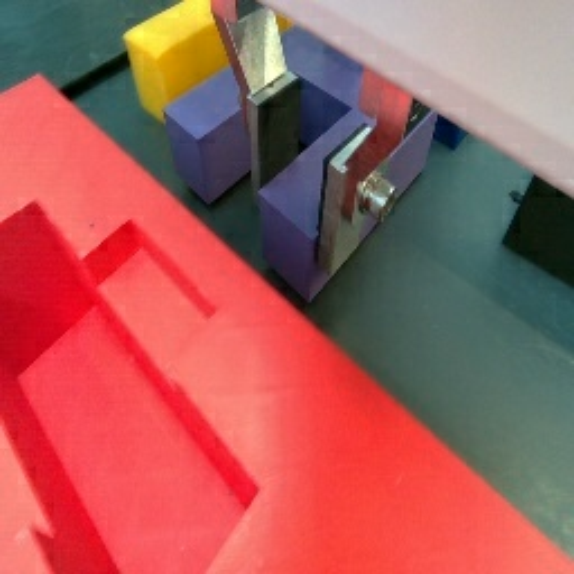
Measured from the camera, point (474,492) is 0.068 meters away.
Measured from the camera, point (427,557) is 0.064 meters away.
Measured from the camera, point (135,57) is 0.218 meters away.
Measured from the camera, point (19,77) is 0.232 meters away.
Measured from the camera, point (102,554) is 0.099 meters away.
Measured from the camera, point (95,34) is 0.255 meters away.
